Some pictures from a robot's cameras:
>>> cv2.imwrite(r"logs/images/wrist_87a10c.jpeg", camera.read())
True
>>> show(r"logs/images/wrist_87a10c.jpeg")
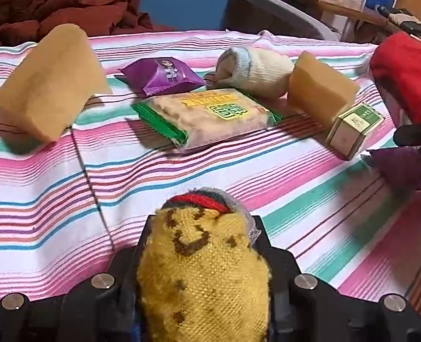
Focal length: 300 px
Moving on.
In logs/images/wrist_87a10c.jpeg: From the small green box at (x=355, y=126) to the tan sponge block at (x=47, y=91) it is 9.4 inches.
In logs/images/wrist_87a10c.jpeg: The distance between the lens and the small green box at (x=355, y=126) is 9.3 inches.
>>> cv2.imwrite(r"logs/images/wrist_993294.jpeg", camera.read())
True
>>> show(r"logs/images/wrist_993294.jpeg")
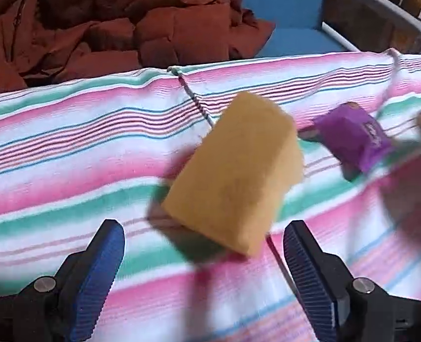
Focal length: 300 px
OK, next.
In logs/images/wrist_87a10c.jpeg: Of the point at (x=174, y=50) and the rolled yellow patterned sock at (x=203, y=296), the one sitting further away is the point at (x=174, y=50).
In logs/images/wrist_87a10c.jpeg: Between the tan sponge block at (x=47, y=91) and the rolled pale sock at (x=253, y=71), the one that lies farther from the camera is the rolled pale sock.
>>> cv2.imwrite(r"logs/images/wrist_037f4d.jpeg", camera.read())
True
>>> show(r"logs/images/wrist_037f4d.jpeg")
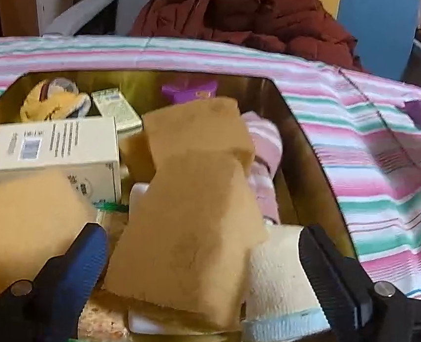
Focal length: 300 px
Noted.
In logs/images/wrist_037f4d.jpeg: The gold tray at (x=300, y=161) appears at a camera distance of 9.2 inches.
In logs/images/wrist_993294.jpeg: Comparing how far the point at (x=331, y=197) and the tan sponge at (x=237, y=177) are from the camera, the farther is the point at (x=331, y=197).
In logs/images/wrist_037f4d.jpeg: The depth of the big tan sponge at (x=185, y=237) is 5.6 inches.
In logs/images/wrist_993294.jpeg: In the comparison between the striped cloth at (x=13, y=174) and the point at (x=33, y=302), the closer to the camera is the point at (x=33, y=302).
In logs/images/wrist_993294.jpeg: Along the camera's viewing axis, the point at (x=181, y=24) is 17.5 inches out.
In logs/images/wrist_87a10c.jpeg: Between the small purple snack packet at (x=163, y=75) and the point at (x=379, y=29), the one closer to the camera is the small purple snack packet at (x=163, y=75).
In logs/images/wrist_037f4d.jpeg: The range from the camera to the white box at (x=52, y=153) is 7.1 inches.
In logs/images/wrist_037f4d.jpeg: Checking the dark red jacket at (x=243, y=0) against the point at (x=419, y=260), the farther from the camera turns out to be the dark red jacket at (x=243, y=0).
